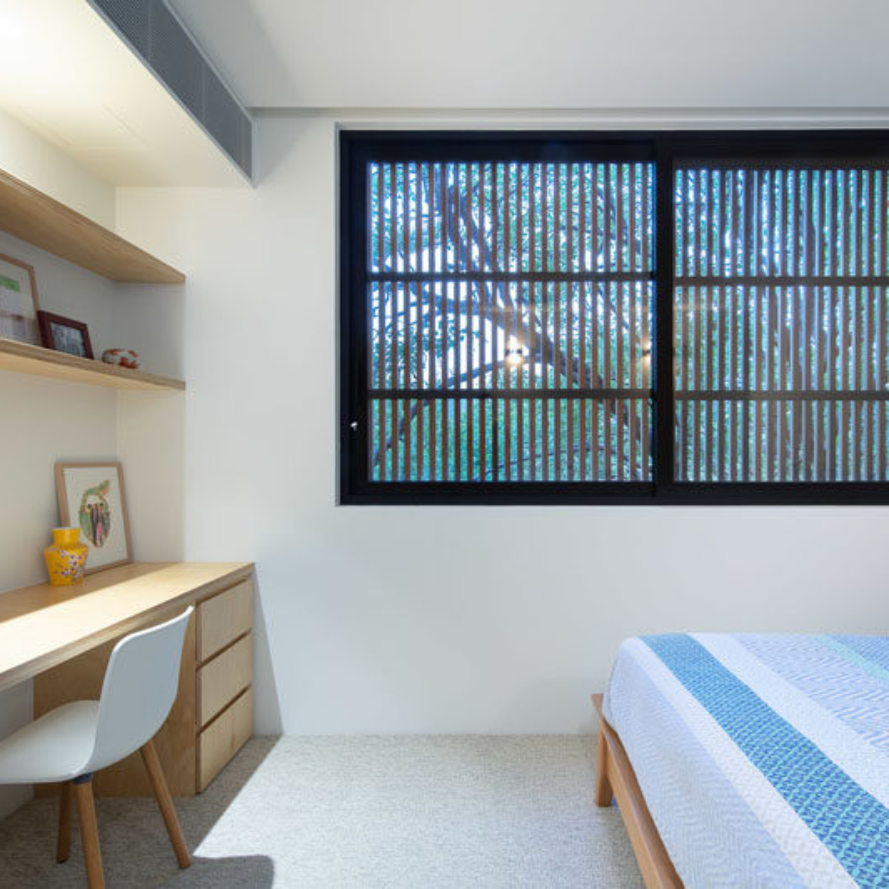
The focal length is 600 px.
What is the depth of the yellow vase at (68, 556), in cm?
213.1
